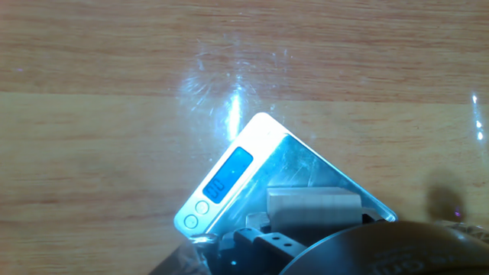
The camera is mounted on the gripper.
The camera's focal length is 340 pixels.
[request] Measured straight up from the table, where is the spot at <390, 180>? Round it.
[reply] It's 0.00 metres up.
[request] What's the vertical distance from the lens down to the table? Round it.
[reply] The camera is at 0.26 metres.
